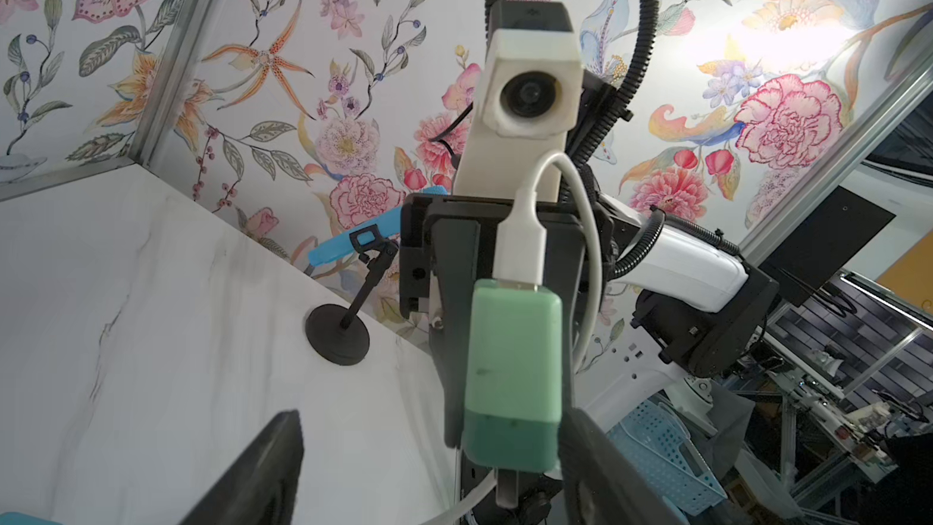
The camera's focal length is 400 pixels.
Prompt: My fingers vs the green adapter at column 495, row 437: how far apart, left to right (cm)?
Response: Right by 1.5 centimeters

